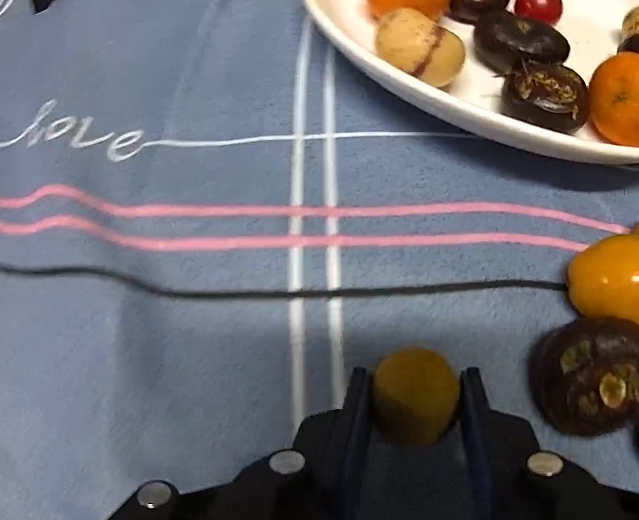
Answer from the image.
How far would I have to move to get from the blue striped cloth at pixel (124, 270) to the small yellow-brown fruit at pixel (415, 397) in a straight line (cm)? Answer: 11.3
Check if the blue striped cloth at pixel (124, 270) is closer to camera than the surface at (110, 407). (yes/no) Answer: no
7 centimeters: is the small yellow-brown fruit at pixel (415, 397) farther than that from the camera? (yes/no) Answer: yes
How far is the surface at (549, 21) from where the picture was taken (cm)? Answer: 20.1
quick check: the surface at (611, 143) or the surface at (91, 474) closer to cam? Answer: surface at (91, 474)
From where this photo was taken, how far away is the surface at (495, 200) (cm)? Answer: 16.9
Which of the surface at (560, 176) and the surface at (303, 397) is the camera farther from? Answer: surface at (560, 176)
